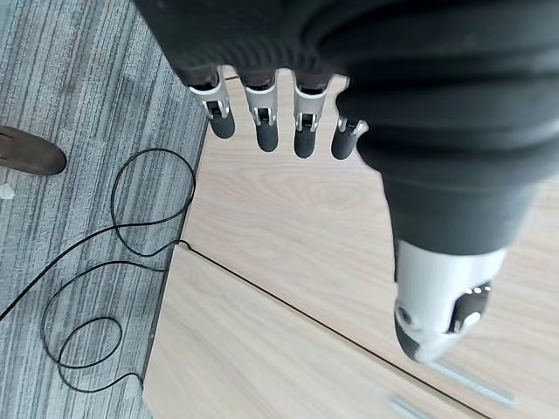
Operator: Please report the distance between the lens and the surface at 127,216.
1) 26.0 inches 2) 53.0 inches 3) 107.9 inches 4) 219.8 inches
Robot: 1)
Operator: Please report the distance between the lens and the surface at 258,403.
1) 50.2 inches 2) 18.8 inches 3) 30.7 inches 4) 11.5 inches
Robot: 2)
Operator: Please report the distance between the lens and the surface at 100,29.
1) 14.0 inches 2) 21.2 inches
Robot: 2)
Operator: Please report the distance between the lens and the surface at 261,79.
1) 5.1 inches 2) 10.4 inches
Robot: 1)
